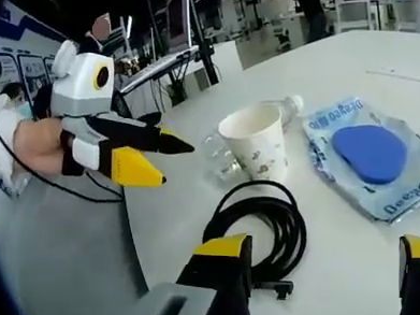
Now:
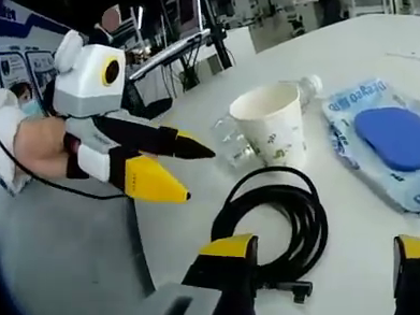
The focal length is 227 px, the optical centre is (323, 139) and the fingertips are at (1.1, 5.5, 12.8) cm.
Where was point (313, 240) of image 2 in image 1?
[293, 245]
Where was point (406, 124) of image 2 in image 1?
[380, 140]
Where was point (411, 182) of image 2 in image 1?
[382, 193]
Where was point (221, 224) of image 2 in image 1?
[211, 232]
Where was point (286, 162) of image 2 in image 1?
[269, 177]
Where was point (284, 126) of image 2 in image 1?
[267, 143]
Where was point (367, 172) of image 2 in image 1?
[342, 185]
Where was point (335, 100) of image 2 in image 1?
[315, 119]
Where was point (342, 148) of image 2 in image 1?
[320, 164]
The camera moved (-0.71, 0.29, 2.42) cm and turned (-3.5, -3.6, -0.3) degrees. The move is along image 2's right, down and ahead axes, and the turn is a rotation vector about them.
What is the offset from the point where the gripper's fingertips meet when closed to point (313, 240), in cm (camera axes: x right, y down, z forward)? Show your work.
In image 1: (293, 245)
Lens distortion: too large to triangulate
Estimated depth ~ 15.5 cm
Right of the camera ~ -0.7 cm
Down from the camera ~ 7.5 cm
From the fingertips = (right, down, depth) - fingertips = (-0.7, 7.5, 15.5) - (1.1, 5.5, 12.8) = (-1.8, 2.0, 2.7) cm
Is that point where the fingertips would close? no
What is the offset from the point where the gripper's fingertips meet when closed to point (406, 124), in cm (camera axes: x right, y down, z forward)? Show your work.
In image 1: (380, 140)
Lens distortion: too large to triangulate
Estimated depth ~ 24.6 cm
Right of the camera ~ 9.5 cm
Down from the camera ~ -1.7 cm
From the fingertips = (right, down, depth) - fingertips = (9.5, -1.7, 24.6) - (1.1, 5.5, 12.8) = (8.4, -7.2, 11.8) cm
Is that point where the fingertips would close? no
